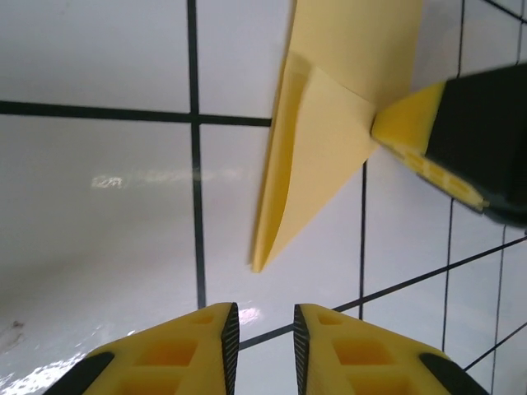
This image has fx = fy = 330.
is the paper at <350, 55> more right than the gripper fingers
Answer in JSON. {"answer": true}
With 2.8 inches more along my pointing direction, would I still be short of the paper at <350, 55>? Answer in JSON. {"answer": true}
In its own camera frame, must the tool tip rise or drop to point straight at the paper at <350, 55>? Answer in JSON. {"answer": "up"}
